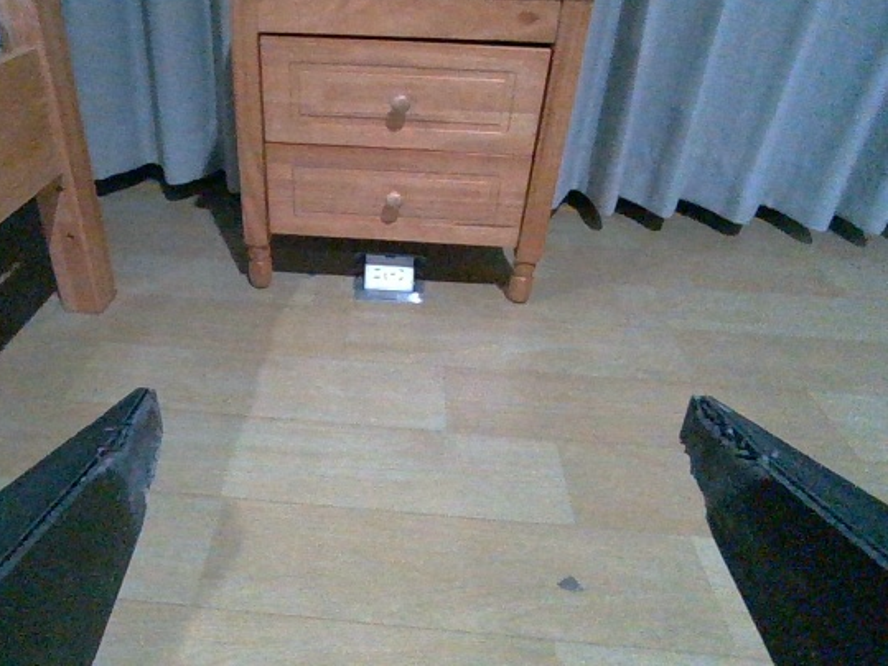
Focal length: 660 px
The drawer at (336, 93) is approximately 13.7 centimeters in width.
At full length, the drawer at (336, 93) measures close to 36.8 centimeters.
The drawer at (336, 93) is at a depth of 87.5 centimeters.
